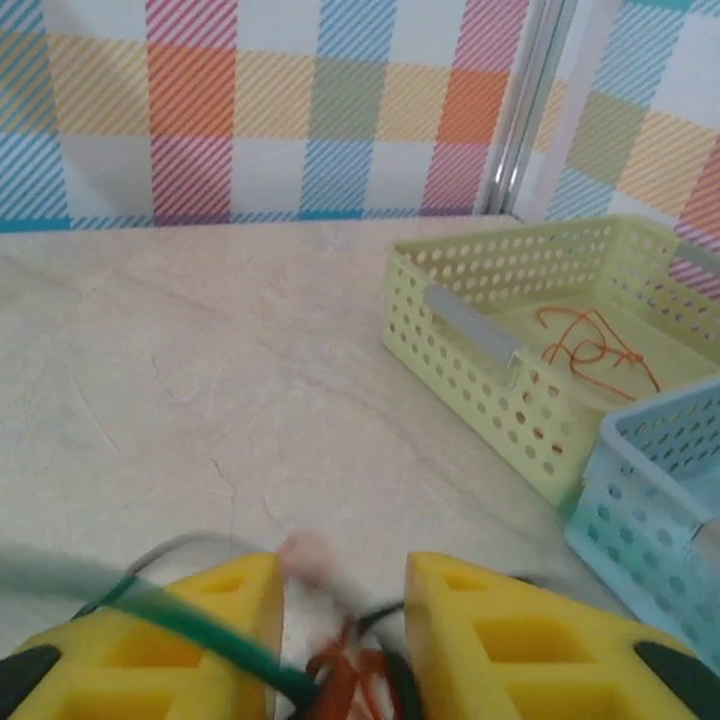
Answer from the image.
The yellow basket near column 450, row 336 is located 312 millimetres from the end effector's fingertips.
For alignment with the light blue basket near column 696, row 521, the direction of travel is right.
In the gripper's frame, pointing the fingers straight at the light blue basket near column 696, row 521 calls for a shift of 144 millimetres to the right and 89 millimetres down.
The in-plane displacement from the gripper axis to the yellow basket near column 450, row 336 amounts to 74 millimetres to the right and 85 millimetres down.
